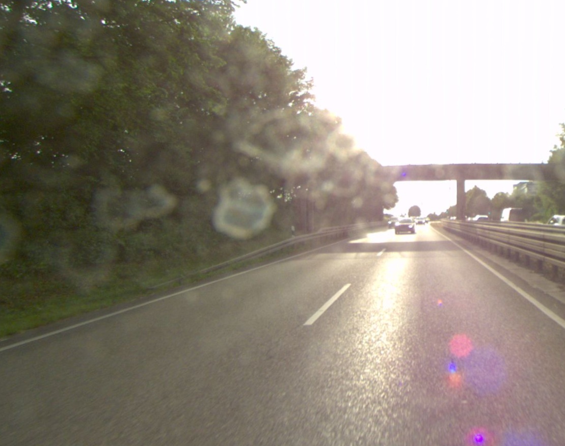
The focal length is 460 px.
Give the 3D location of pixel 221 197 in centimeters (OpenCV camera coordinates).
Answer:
(-284, -138, 2733)

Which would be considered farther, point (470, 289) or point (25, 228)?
point (25, 228)

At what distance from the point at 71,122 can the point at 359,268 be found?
9.09 m

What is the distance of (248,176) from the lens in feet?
101

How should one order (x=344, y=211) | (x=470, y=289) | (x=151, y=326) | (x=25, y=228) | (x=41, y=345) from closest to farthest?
(x=41, y=345), (x=151, y=326), (x=470, y=289), (x=25, y=228), (x=344, y=211)

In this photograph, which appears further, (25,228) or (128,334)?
(25,228)

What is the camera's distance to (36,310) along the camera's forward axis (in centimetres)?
1213

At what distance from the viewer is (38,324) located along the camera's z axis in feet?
31.0

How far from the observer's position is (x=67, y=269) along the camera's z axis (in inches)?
601

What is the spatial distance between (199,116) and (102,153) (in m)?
8.50

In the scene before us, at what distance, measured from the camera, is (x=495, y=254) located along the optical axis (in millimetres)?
16650

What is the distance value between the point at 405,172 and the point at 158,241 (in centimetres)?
2388

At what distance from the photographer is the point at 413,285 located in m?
10.4

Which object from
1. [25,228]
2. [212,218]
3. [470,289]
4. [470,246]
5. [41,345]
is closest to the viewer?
[41,345]

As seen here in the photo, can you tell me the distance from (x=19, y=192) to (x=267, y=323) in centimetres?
1092

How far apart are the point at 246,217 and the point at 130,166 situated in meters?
11.4

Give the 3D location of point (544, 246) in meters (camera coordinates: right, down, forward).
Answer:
(5.85, 0.54, 9.28)

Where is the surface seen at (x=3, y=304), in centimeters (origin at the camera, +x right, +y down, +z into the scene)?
(-571, 178, 1237)

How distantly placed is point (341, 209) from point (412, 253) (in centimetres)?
4617

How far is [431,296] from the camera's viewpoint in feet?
29.4

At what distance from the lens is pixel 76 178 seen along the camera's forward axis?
17.2 metres

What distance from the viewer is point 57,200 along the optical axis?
634 inches
